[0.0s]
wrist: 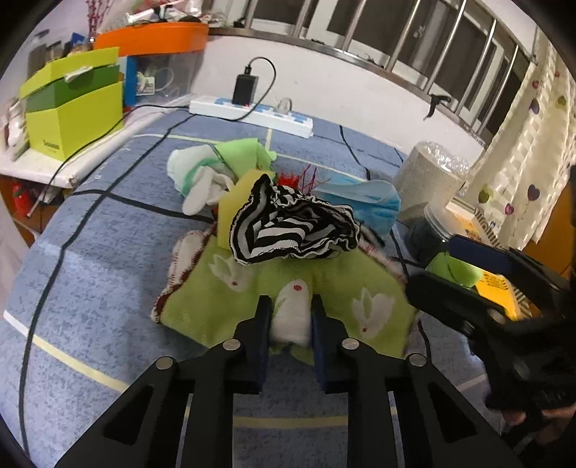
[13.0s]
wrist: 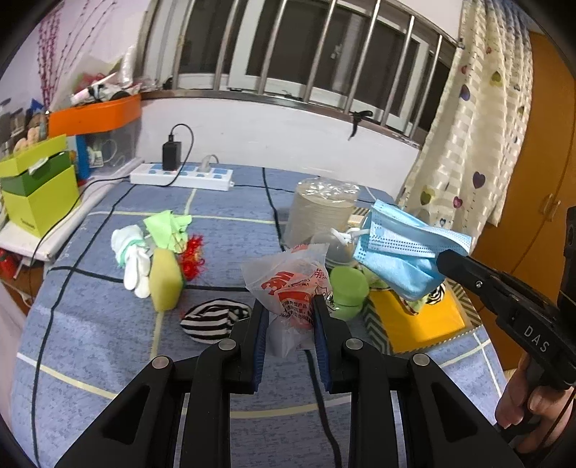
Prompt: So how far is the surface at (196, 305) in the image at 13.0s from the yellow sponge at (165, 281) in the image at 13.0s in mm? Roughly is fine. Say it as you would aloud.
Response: Fifty-eight millimetres

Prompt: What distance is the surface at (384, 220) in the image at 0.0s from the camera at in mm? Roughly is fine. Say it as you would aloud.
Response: Two hundred sixteen millimetres

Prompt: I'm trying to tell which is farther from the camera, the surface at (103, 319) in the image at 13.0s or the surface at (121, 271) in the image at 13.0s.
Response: The surface at (121, 271) in the image at 13.0s

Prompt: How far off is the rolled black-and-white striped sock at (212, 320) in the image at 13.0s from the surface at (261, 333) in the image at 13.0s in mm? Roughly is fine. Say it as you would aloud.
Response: One hundred forty millimetres

